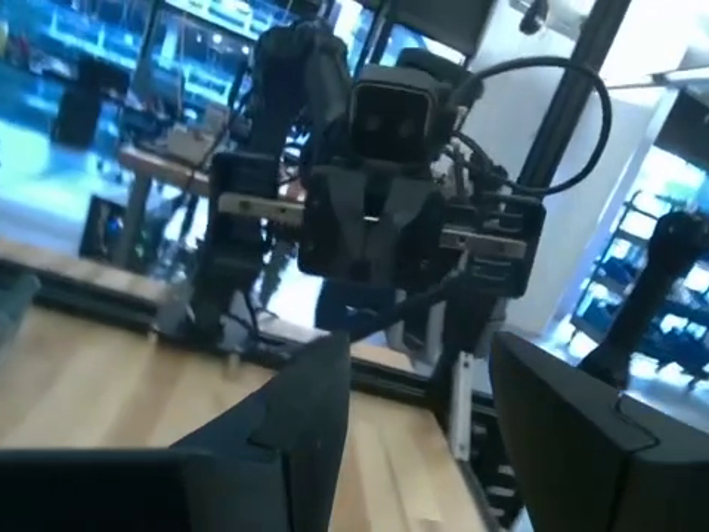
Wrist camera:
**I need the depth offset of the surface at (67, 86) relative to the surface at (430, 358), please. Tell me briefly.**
293.4 centimetres, approximately.

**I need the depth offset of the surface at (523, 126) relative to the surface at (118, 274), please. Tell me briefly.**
335.8 centimetres, approximately.

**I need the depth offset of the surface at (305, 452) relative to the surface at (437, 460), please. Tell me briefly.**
-55.2 centimetres, approximately.

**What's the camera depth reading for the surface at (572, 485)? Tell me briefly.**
Roughly 6.8 centimetres from the viewpoint.

